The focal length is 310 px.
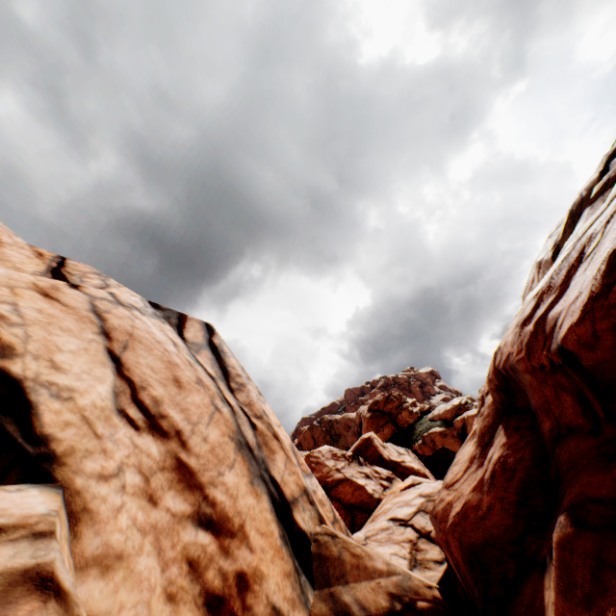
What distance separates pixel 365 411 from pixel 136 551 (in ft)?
224

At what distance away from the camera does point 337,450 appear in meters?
25.6

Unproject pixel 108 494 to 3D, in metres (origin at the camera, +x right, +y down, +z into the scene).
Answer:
(-3.12, 2.91, 4.80)

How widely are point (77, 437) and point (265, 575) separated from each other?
17.5 ft

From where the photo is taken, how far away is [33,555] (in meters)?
2.68

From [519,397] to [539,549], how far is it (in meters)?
3.41

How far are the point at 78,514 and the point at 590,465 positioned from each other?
7.96 meters

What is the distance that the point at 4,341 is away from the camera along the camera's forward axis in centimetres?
468

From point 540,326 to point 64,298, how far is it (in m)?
10.2

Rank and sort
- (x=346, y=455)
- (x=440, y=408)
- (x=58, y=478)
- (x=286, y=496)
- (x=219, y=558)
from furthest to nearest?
(x=440, y=408)
(x=346, y=455)
(x=286, y=496)
(x=219, y=558)
(x=58, y=478)

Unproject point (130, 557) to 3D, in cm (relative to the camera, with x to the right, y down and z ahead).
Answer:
(-264, 371, 457)

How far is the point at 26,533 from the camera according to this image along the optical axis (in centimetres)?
288

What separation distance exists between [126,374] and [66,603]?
201 inches

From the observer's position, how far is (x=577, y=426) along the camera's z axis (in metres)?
5.77

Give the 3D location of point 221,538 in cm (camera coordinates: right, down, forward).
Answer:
(-185, 495, 661)

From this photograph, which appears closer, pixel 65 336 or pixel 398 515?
pixel 65 336

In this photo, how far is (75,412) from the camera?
508 cm

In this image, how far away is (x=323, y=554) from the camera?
899 centimetres

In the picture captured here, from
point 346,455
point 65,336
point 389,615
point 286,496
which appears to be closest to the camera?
point 65,336

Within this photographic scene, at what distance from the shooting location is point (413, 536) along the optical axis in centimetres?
1302

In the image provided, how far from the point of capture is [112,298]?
28.9ft

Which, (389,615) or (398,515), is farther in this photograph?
(398,515)

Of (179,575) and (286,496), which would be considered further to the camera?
(286,496)
